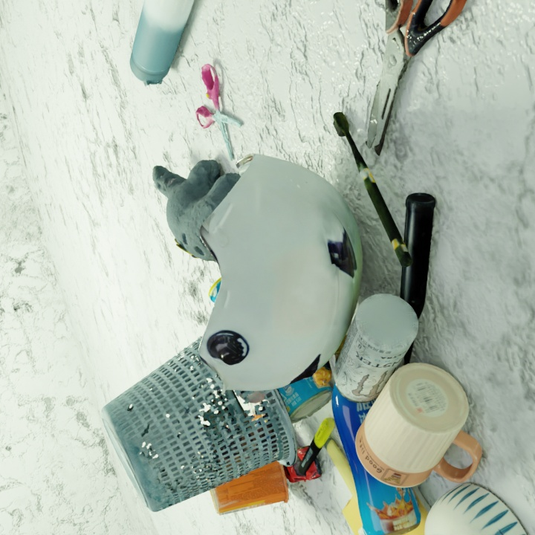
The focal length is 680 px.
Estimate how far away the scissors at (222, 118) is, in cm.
94.2
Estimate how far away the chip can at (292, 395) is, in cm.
90.4
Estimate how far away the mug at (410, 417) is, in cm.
66.3
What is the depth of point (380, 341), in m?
0.65
